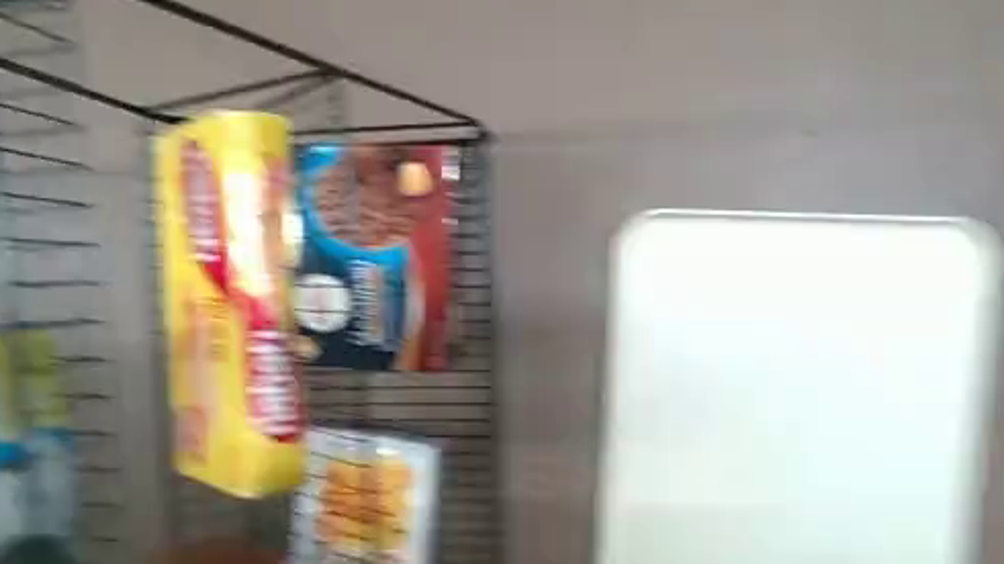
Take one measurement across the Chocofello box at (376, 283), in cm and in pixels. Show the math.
Real size: about 15.2 cm
Endpoints: (375, 369), (378, 146)
Size in pixels = sqrt((378 - 375)^2 + (369 - 146)^2) = 223 px
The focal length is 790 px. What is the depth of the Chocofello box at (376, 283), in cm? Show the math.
Distance from the camera = focal length * real size / size in pixels = 790 * 15.2 / 223 = 53.8 cm
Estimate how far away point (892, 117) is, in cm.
54.2
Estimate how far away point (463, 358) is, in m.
0.60
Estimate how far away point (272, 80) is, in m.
0.60
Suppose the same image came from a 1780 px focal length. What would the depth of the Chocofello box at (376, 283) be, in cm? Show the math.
Distance from the camera = focal length * real size / size in pixels = 1780 * 15.2 / 223 = 121.3 cm
